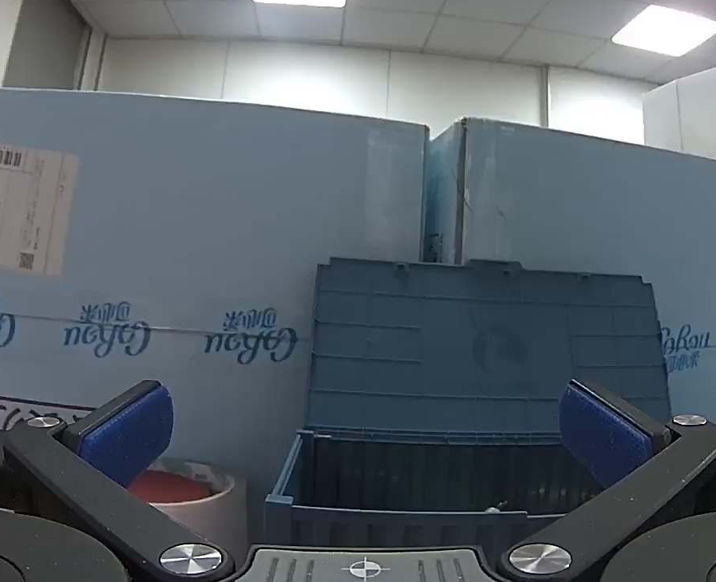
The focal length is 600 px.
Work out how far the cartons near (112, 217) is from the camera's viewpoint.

~32.4 cm.

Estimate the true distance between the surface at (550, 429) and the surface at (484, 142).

~16.8 cm.

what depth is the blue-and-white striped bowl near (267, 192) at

No blue-and-white striped bowl in this image.

